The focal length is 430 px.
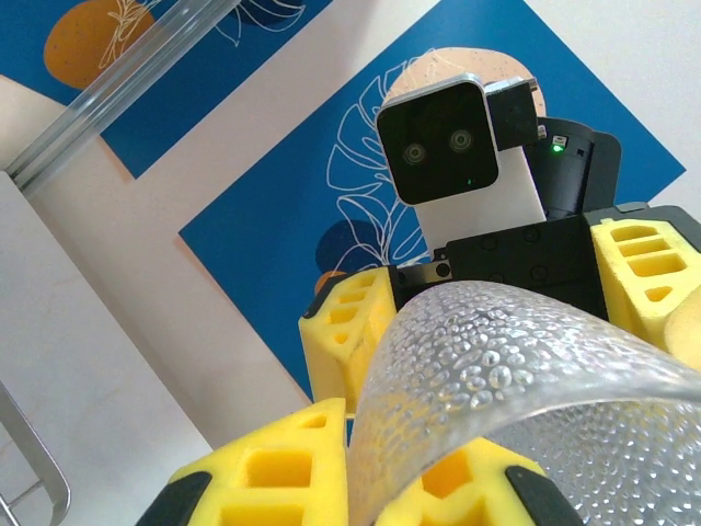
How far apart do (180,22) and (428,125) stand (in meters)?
0.643

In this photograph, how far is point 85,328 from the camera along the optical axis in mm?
541

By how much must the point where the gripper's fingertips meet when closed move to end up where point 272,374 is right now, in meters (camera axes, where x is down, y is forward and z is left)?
(0.131, 0.545, 0.119)

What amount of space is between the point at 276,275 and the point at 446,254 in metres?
0.491

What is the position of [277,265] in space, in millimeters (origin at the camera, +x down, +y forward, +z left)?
(5, 645, 110)

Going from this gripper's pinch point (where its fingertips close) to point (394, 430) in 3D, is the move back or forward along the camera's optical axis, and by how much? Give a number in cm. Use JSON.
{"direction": "back", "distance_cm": 2.5}

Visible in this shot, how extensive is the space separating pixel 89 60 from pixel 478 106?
0.664 m

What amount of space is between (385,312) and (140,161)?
0.645m

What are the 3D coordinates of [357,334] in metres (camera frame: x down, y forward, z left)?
(0.021, 0.127, -0.002)

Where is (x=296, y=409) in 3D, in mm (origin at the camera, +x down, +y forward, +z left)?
(216, 633, 81)

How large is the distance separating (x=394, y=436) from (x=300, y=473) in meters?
0.018

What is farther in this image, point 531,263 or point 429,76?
point 429,76

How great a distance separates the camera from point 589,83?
0.605m

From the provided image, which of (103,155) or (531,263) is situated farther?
(103,155)

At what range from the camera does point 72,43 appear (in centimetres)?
57.4

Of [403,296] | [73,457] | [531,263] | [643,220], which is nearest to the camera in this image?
[643,220]

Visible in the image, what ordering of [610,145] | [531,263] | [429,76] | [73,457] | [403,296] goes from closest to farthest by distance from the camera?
[531,263], [403,296], [610,145], [73,457], [429,76]

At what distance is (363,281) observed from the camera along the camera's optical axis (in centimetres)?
16.7

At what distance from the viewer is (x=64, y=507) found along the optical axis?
0.813ft

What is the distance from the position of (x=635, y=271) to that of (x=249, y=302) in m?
0.582

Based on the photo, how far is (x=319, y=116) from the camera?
0.646 m

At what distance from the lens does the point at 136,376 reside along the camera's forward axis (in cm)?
55.7

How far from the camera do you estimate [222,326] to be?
649 millimetres

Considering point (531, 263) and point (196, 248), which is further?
point (196, 248)

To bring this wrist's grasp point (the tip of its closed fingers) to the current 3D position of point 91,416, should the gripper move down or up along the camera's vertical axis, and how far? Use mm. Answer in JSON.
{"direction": "down", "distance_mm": 129}

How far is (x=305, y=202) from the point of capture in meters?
0.644

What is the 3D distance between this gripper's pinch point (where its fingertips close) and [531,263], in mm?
103
